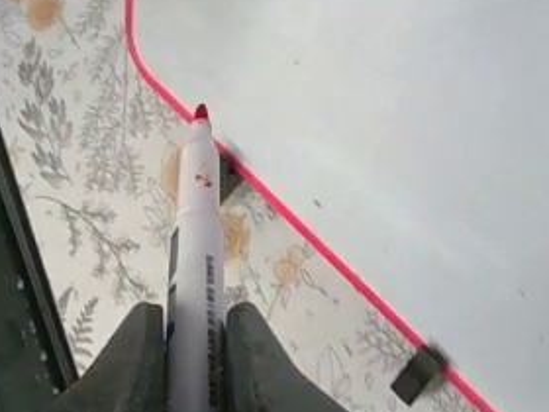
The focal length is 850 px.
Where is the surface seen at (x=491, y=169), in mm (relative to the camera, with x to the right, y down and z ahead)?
(76, -13, 307)

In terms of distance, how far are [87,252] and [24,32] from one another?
0.168 meters

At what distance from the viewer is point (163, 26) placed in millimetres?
442

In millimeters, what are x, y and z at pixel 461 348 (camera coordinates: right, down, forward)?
(77, 59, 361)

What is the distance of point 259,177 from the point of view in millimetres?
431

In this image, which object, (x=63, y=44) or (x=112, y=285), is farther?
(x=63, y=44)

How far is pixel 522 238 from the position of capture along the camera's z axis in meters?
0.310

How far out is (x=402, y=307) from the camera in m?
0.383

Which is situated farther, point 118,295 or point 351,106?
point 118,295

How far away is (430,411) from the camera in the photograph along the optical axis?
1.310ft

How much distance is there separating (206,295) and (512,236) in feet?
0.636

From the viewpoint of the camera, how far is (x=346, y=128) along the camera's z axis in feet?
1.182

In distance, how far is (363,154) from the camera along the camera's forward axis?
35.9 cm

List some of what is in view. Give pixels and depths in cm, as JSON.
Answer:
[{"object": "marker", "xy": [195, 246], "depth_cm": 15.3}]

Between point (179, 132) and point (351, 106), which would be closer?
point (351, 106)

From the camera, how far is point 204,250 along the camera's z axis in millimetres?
152

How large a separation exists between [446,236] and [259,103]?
4.48 inches

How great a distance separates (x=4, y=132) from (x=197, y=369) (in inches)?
18.01
